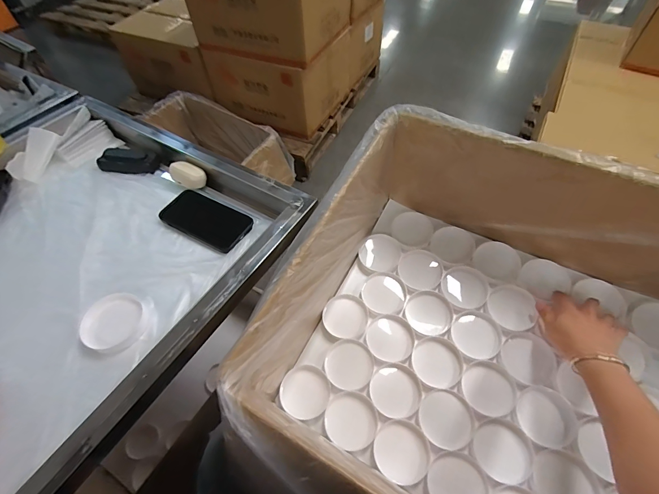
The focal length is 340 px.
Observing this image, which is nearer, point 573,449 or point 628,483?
point 628,483

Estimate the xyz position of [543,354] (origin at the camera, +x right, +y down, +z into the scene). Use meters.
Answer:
(0.333, 0.166, 0.528)

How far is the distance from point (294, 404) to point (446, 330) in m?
0.271

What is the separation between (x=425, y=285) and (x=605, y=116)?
1.121 m

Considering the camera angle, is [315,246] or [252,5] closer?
[315,246]

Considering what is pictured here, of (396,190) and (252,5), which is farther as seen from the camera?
(252,5)

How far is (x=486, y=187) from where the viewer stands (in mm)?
563

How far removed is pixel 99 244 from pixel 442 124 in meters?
0.558

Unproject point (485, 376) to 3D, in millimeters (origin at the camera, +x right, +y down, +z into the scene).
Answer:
(239, 198, 521)

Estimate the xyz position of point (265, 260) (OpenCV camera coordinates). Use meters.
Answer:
(-0.090, 0.019, 0.479)

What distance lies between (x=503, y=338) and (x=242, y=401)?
0.424 m

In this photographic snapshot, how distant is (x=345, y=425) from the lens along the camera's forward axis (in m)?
0.498

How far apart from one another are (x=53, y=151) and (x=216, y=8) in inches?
39.36

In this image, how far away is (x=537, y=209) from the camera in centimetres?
53.7

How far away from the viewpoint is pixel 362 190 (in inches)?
19.87

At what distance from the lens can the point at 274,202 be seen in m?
0.597

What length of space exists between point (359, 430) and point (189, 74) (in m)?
1.852

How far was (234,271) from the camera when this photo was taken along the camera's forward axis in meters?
0.457

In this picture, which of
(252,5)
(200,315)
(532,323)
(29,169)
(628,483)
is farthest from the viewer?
(252,5)

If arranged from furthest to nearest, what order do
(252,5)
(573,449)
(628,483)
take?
(252,5) > (573,449) > (628,483)

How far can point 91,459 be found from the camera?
344 mm

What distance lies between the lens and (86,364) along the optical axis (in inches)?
16.74

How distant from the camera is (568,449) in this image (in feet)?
1.533
